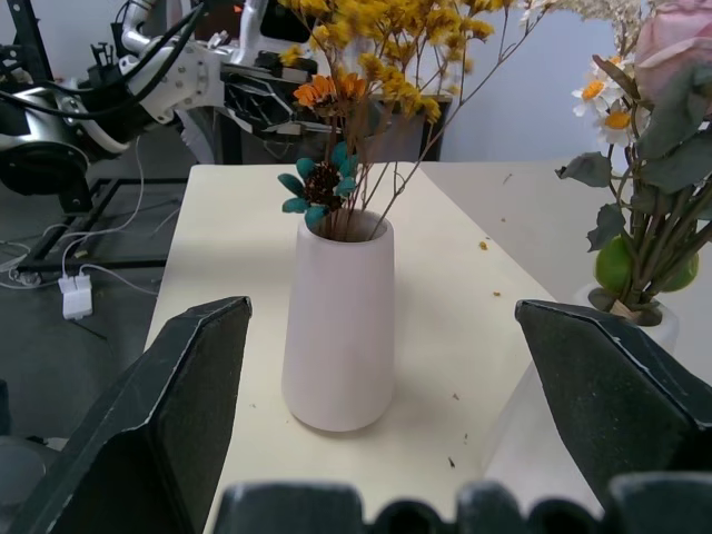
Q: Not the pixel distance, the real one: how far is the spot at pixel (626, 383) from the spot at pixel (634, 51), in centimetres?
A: 16.0 cm
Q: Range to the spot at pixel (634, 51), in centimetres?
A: 17.0 cm
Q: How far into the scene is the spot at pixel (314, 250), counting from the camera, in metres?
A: 0.250 m
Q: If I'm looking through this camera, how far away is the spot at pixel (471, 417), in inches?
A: 12.6 in
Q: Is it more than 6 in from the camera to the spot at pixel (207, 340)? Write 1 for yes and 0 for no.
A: 0
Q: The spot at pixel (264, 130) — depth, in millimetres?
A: 362 mm
